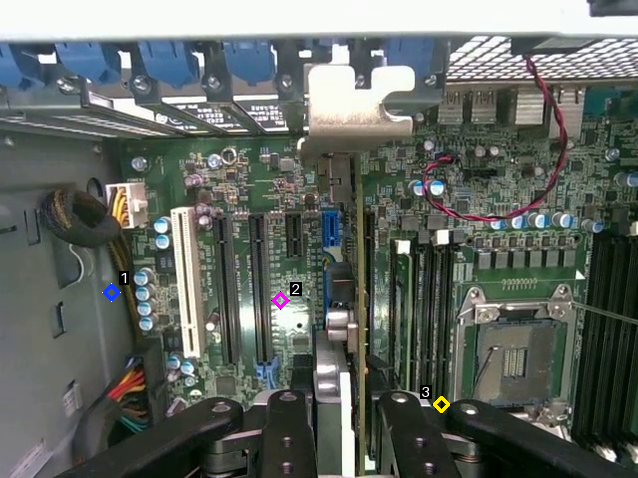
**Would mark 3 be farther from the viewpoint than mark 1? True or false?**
True

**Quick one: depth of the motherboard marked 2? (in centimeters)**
23.5 centimetres

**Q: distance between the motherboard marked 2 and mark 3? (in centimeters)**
12.3 centimetres

